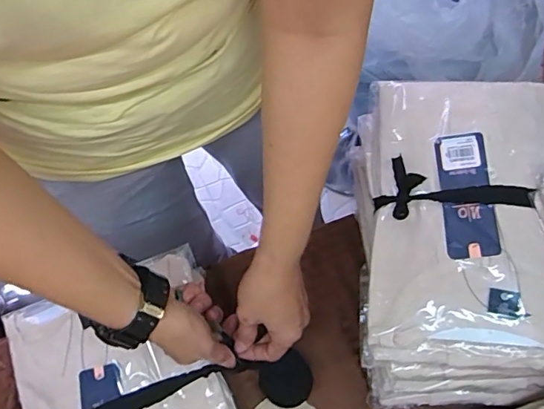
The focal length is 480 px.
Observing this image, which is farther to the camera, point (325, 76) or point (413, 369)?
point (413, 369)

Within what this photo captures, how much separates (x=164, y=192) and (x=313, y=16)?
0.39 meters

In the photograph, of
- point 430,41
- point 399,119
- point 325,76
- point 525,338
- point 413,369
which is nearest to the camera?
point 325,76

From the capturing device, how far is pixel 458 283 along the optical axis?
0.42 meters

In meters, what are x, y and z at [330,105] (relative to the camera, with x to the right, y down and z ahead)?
(0.045, -0.077, 0.363)

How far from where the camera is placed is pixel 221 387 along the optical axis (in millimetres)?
546

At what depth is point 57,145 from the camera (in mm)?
428

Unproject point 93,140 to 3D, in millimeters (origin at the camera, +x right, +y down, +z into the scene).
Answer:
(-150, -55, 420)

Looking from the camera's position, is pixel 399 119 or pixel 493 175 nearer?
pixel 493 175

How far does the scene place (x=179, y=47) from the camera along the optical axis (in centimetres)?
34.5

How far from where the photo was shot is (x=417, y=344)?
417mm

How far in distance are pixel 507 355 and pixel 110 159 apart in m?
0.40

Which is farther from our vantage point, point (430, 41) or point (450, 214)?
point (430, 41)

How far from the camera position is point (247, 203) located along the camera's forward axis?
4.352 ft

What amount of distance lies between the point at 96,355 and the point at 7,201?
9.59 inches

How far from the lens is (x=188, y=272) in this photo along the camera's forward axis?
573 millimetres

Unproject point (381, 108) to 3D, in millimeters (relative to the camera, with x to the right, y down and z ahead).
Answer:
(116, -101, 494)

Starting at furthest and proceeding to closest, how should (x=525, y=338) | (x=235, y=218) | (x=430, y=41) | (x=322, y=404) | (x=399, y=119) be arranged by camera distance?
(x=235, y=218) > (x=430, y=41) > (x=322, y=404) > (x=399, y=119) > (x=525, y=338)

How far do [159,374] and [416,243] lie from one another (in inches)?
11.95

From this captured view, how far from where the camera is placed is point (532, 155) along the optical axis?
43.5cm

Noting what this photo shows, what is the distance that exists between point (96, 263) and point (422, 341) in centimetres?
28.0

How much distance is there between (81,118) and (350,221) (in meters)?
0.33

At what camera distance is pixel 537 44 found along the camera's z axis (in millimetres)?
650
